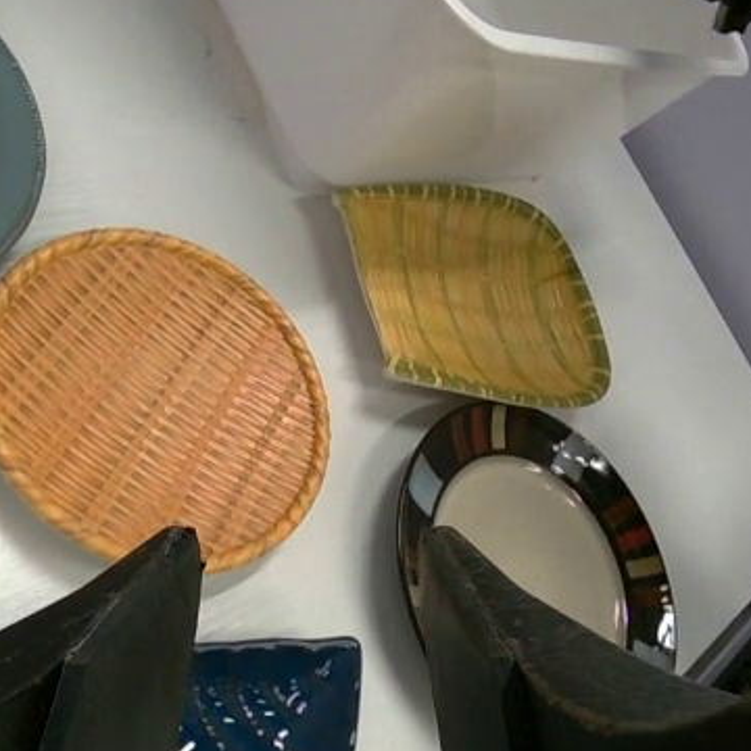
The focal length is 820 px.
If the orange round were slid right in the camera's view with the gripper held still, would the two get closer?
Yes.
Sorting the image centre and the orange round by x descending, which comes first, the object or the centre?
The centre.
